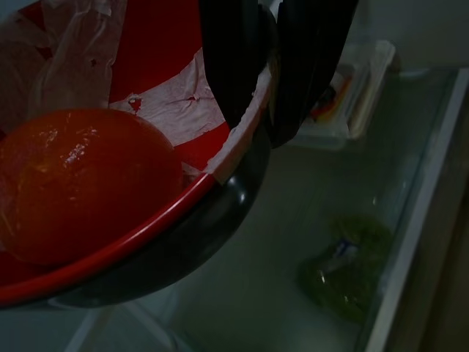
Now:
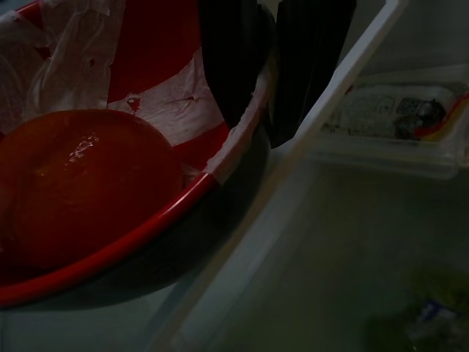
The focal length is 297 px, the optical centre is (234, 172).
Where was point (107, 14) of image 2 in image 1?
moved
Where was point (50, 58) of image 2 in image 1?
moved
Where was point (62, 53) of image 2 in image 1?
moved
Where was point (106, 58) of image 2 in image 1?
moved
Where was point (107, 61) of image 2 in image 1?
moved
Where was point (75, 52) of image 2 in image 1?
moved
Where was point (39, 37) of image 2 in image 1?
moved
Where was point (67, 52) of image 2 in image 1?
moved
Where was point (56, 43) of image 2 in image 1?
moved
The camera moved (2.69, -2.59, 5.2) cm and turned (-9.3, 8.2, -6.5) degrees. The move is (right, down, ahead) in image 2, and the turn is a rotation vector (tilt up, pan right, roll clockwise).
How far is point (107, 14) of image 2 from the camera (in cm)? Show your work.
Match in image 1: it moved, so can't triangulate
Depth ≈ 14.6 cm
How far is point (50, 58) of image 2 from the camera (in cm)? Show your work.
Match in image 1: it moved, so can't triangulate
Depth ≈ 14.9 cm
